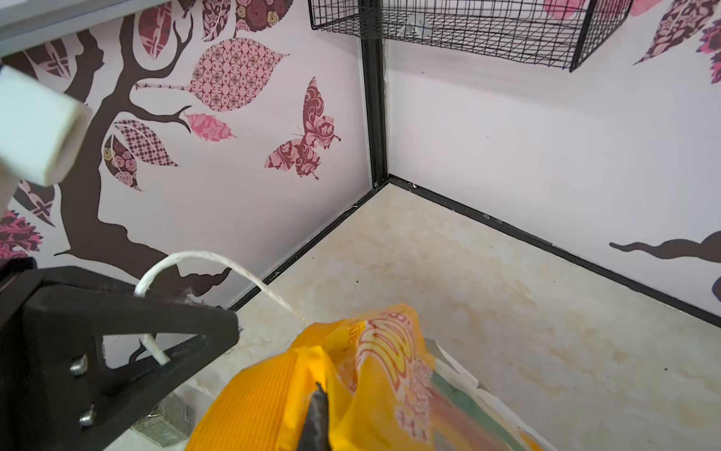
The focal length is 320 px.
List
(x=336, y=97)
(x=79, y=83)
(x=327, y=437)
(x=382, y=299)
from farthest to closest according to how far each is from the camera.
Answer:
(x=336, y=97) > (x=382, y=299) > (x=79, y=83) > (x=327, y=437)

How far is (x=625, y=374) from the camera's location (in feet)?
1.43

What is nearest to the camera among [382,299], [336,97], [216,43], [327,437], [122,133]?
[327,437]

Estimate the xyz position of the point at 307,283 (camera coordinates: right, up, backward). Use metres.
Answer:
(-0.102, -0.101, -0.576)

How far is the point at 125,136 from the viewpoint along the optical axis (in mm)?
379

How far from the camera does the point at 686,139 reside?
43.5 cm

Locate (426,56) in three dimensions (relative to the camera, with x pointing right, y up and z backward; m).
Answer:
(0.117, 0.289, -0.593)

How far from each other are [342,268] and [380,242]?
3.68 inches

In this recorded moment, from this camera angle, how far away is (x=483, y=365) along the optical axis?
45.3 cm

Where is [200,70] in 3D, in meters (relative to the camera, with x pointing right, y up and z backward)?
(-0.223, 0.201, -0.418)

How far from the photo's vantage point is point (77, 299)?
111 millimetres

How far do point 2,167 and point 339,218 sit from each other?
67.5 cm

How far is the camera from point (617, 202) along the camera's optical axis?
0.52m

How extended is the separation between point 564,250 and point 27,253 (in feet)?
2.65

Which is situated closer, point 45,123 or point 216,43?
point 45,123

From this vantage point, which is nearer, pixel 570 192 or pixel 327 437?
pixel 327 437

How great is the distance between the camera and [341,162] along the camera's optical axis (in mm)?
710

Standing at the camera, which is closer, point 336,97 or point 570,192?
point 570,192

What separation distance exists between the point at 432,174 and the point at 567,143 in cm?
25.5

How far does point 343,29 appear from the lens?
0.54 metres

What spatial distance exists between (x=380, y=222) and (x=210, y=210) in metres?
0.33

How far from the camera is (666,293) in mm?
527

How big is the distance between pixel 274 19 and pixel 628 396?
0.67m
